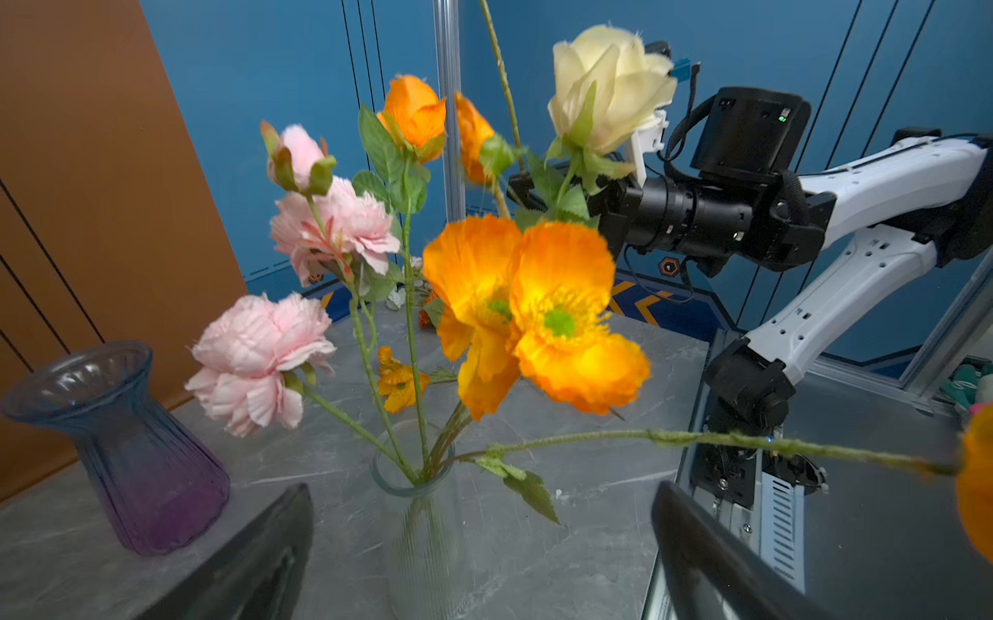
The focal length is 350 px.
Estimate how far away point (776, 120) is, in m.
0.260
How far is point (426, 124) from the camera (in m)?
0.314
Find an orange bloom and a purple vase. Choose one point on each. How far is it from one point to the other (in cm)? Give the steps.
Orange bloom: pixel (415, 108), depth ≈ 30.5 cm
Purple vase: pixel (160, 481), depth ≈ 38.2 cm
Difference across the image ≈ 45.3 cm
Depth difference = 38.2 − 30.5 = 7.7 cm
Straight-line distance = √(difference across the image² + depth difference²) = √(45.3² + 7.7²) = 45.9 cm
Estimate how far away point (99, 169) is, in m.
0.473
